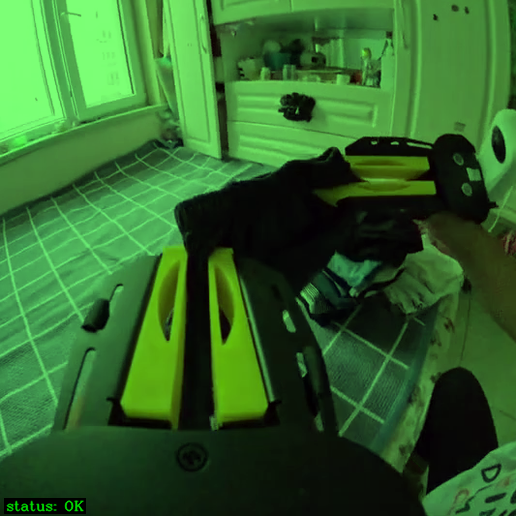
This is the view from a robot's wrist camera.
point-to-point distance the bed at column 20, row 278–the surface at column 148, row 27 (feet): 6.1
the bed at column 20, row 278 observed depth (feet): 2.7
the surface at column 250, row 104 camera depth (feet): 4.6
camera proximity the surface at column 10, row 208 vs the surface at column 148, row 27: surface at column 10, row 208
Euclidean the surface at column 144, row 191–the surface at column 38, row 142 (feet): 2.4
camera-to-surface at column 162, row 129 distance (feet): 6.1
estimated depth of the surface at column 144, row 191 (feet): 4.7
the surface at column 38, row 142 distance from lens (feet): 3.7
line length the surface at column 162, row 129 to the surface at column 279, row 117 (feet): 3.3
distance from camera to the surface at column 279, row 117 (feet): 4.5
